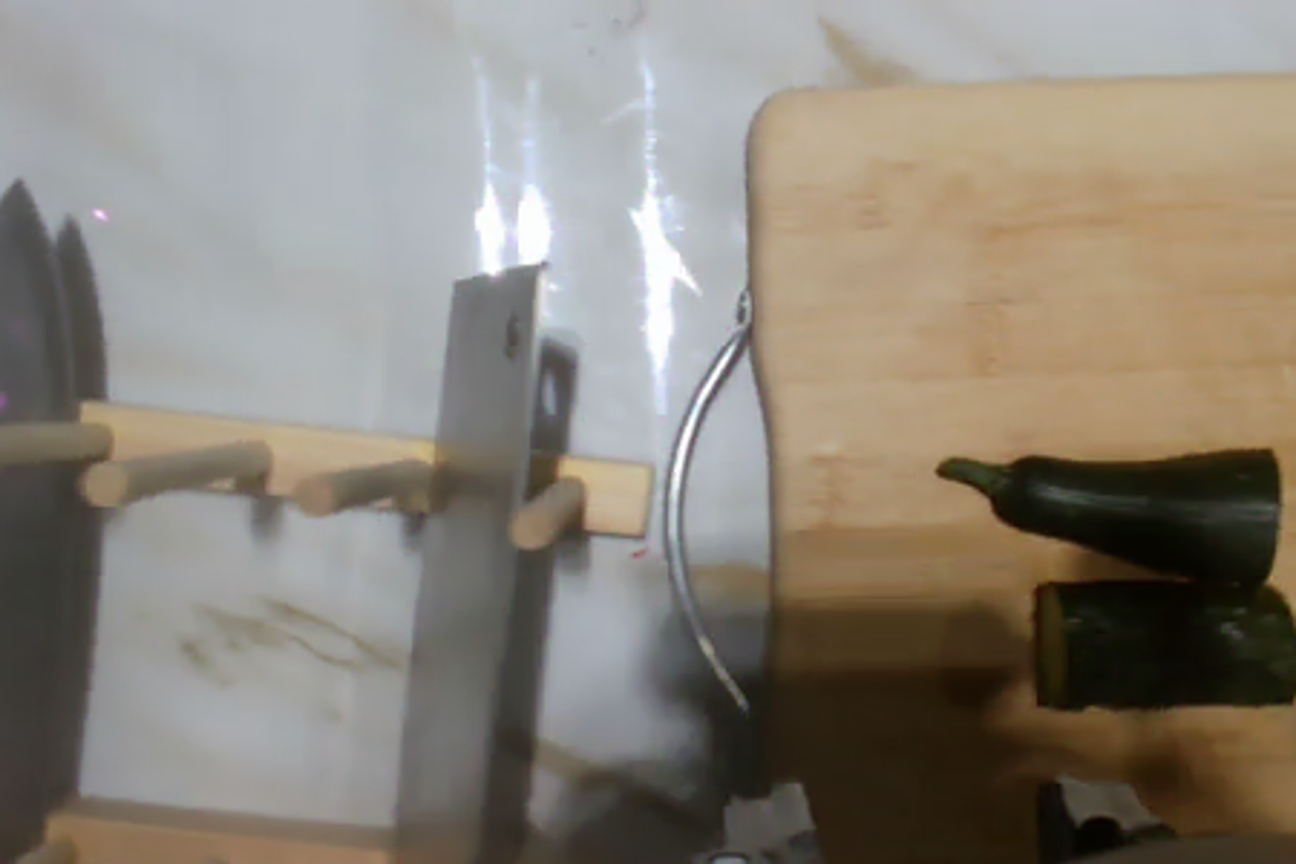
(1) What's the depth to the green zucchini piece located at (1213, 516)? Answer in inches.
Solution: 12.9 inches
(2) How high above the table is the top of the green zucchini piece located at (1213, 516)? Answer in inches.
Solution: 2.0 inches
